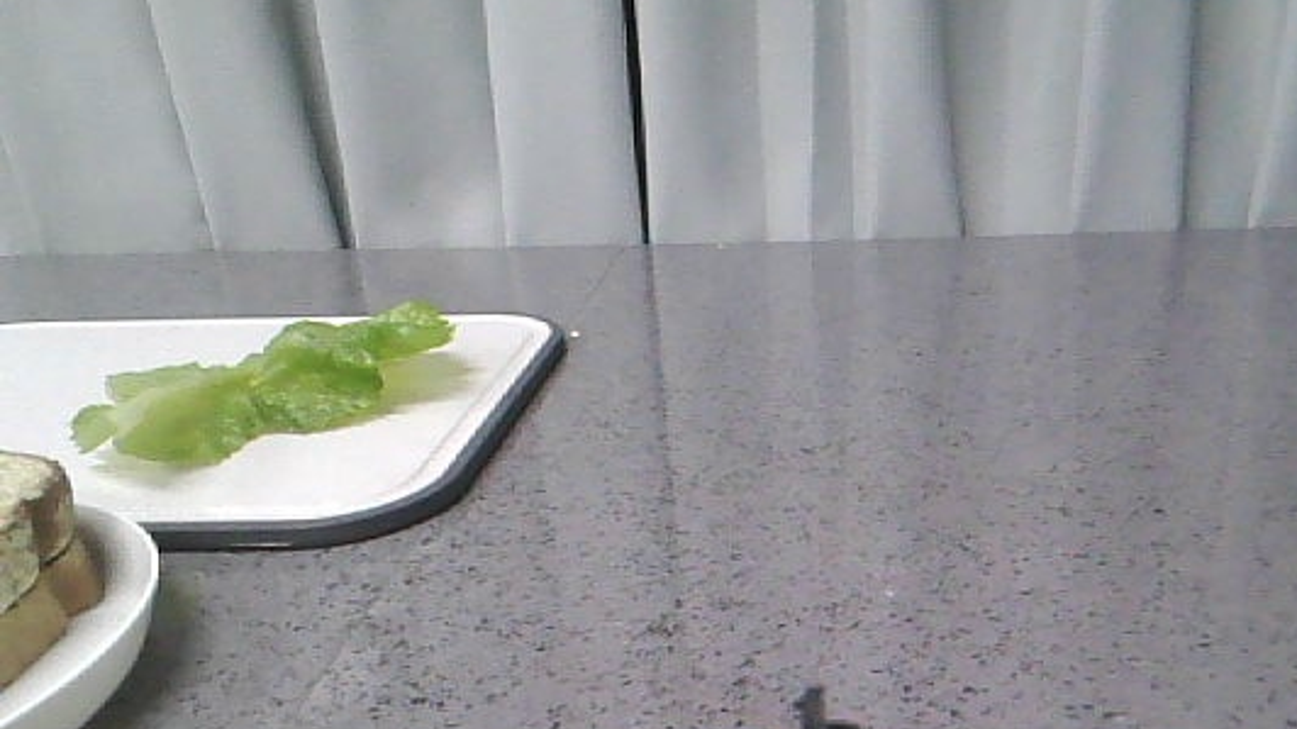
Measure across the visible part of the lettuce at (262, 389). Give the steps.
Real size ≈ 14.4 cm
Edge pixels: (75, 444), (452, 335)
Size in pixels = √((452 - 75)² + (444 - 335)²) = 392 px
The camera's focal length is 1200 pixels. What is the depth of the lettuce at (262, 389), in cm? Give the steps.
Depth = focal length · real size / size in pixels = 1200 · 14.4 / 392 = 44.1 cm
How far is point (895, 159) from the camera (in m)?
0.728
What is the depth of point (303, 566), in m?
0.368
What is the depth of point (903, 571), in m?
0.352
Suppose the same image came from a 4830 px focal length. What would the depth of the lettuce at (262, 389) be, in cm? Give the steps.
Depth = focal length · real size / size in pixels = 4830 · 14.4 / 392 = 177.4 cm
